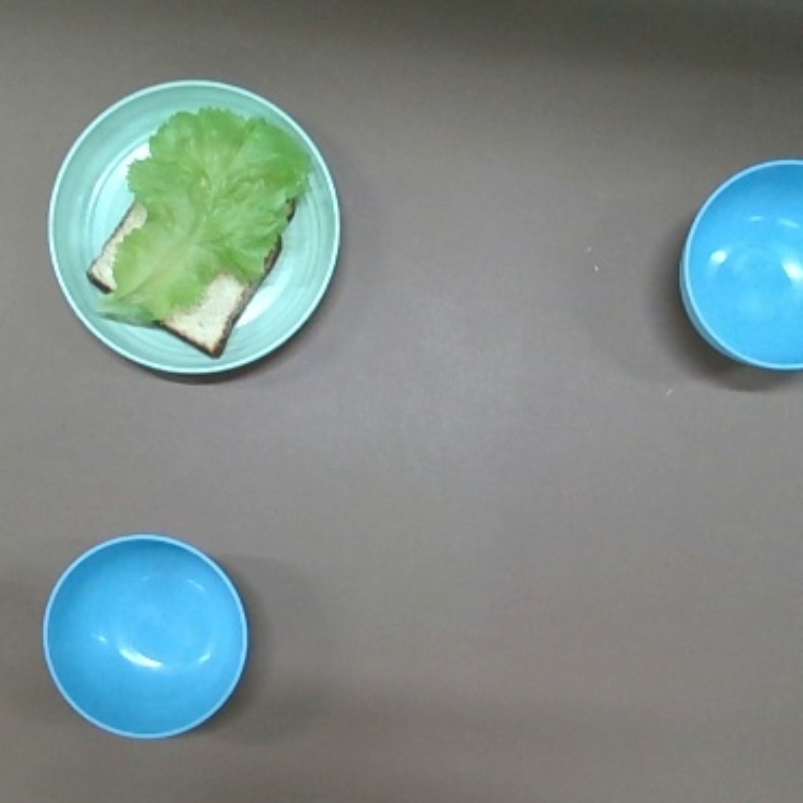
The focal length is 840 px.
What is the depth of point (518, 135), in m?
0.588
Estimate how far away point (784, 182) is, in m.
0.554
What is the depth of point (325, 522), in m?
0.600
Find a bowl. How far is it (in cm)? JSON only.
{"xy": [788, 247], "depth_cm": 57.8}
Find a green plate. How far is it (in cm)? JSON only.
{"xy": [89, 200], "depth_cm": 58.3}
